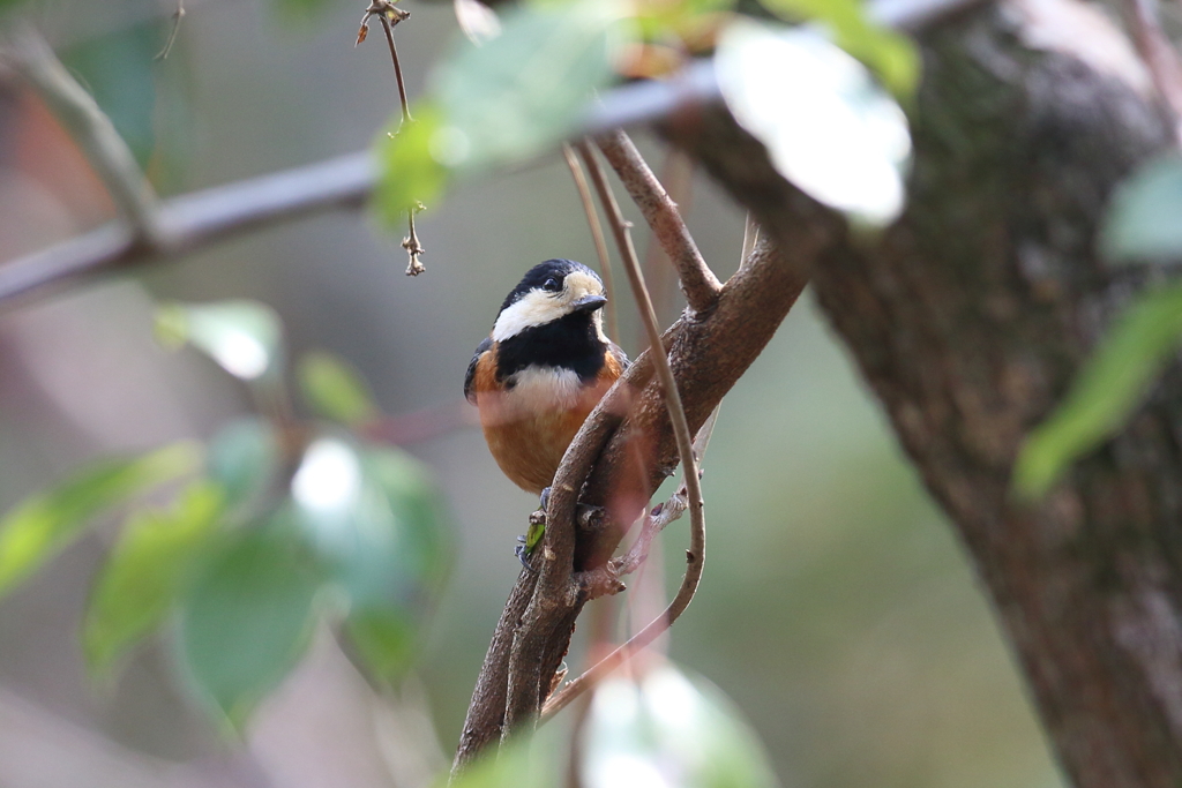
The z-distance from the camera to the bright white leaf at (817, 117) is 39.6 cm.
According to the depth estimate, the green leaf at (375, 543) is 49.3 cm from the camera.
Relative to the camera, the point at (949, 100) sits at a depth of 53.0 cm.
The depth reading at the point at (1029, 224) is 53.5 cm.
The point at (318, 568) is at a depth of 47.9 cm.
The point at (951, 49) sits 53.2 cm from the camera.
